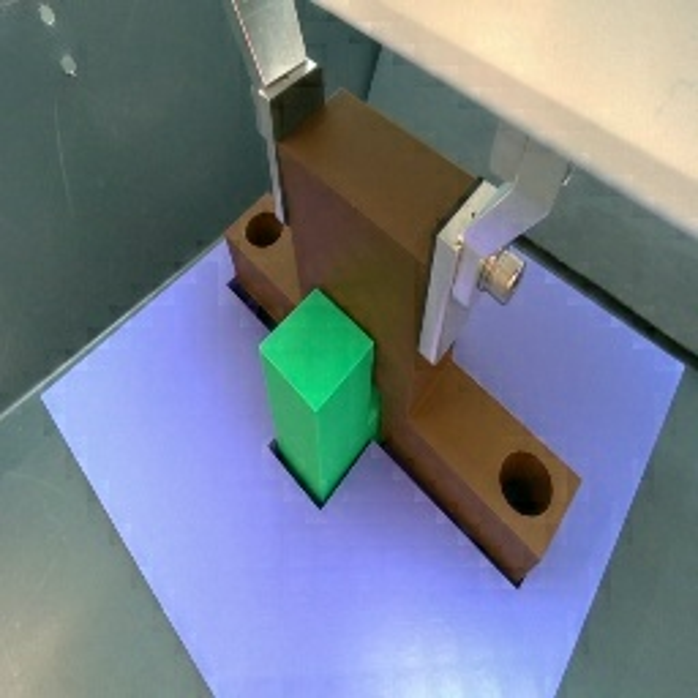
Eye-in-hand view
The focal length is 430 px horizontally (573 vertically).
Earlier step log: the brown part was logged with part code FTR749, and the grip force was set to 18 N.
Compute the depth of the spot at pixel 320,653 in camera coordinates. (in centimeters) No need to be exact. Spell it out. Sixteen centimetres
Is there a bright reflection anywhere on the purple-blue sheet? Yes, there is a pale glare near the bottom of the sheet.
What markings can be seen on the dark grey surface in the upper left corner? Small pale spots
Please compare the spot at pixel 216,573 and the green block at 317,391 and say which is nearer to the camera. The green block at 317,391
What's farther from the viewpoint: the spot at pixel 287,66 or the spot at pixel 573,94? The spot at pixel 287,66
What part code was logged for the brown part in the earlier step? The part code logged for the brown part was FTR749.
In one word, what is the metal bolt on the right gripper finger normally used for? Fastening
